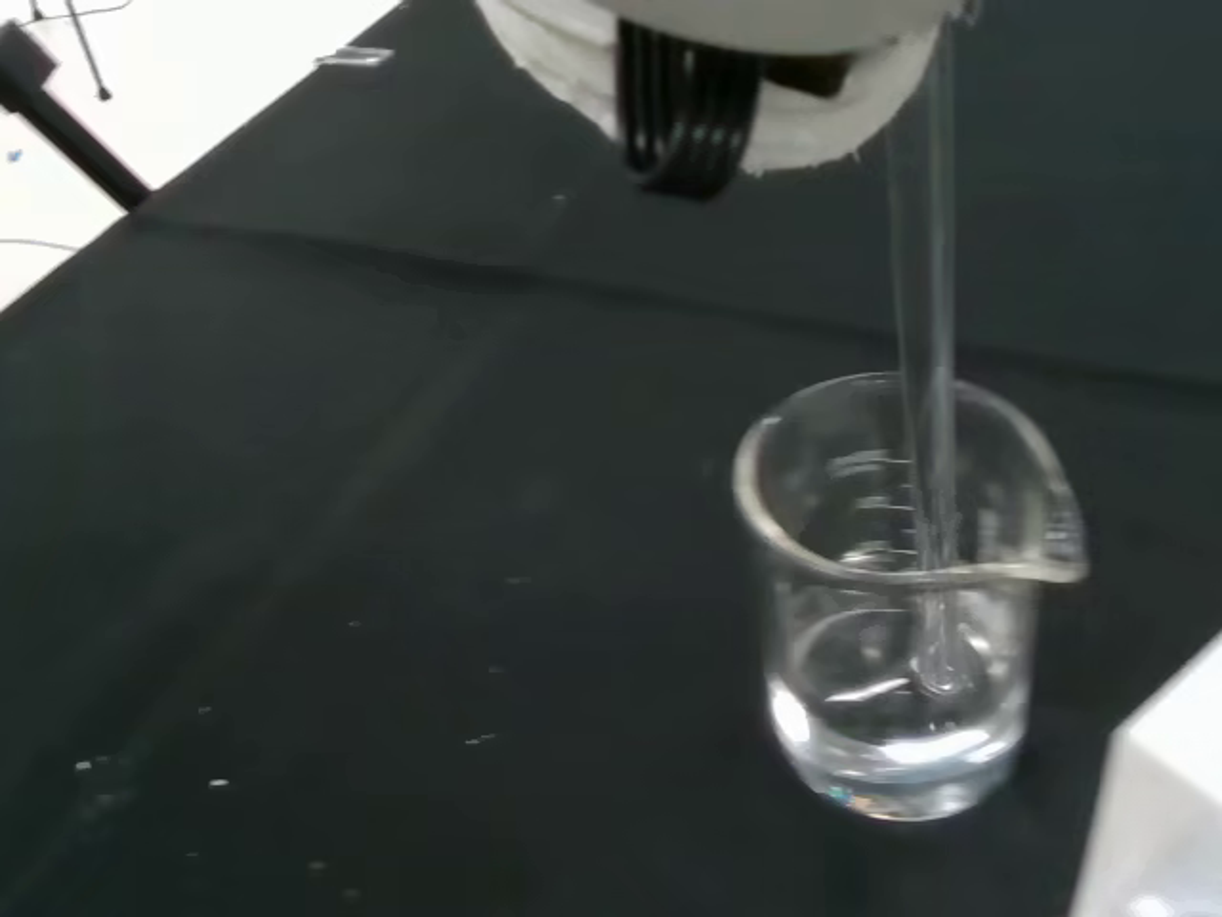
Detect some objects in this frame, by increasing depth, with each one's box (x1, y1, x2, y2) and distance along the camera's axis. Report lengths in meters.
- white box: [1073, 638, 1222, 917]; 0.229 m
- clear glass beaker: [733, 374, 1086, 820]; 0.288 m

